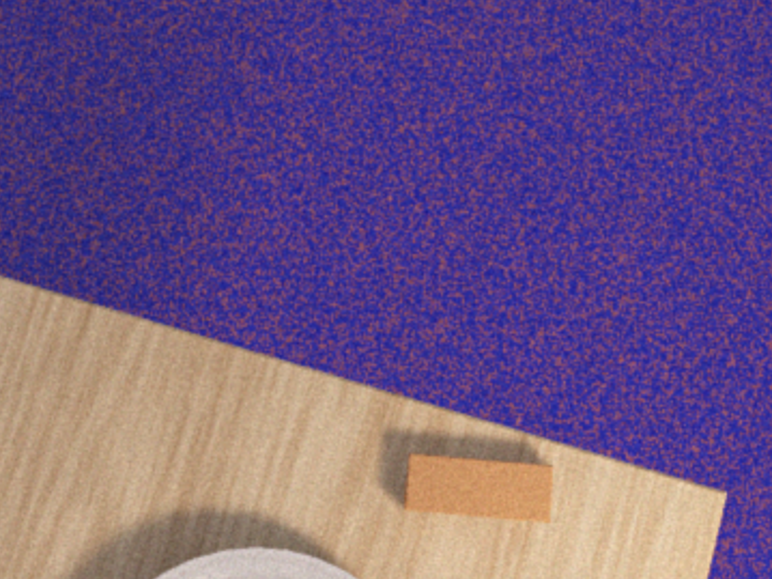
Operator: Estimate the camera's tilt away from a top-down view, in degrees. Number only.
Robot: 11
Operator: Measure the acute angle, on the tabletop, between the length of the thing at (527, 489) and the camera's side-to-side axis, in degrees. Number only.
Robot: 5
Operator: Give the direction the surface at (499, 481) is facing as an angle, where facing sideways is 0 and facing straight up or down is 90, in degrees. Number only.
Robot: 90
